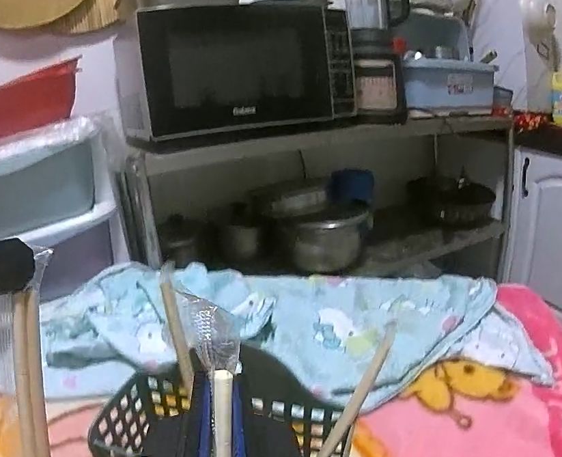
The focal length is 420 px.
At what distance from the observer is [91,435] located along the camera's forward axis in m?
0.25

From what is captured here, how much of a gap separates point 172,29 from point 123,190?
1.183 feet

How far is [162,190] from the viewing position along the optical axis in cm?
113.9

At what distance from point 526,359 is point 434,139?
1251 mm

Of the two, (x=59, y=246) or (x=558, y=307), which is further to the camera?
(x=558, y=307)

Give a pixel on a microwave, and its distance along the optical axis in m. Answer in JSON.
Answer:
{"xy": [244, 67], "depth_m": 0.784}

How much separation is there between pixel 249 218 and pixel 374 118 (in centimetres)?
41.8

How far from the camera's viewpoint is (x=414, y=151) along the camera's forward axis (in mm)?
1534

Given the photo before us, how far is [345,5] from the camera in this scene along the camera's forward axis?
95.5 cm

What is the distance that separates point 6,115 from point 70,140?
0.15 metres

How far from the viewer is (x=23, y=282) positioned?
13.1cm

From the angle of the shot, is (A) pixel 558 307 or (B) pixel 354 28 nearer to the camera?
(B) pixel 354 28

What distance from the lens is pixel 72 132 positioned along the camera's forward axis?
670mm

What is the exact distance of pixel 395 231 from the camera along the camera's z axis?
1270 millimetres

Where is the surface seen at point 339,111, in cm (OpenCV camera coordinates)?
(13.4, -26.4, 91.3)

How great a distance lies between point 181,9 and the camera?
700 mm

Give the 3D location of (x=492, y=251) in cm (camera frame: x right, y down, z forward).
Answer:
(77.1, 5.9, 138.9)

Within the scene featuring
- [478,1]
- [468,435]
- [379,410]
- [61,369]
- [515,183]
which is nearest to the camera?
[468,435]

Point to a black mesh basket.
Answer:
(128,416)
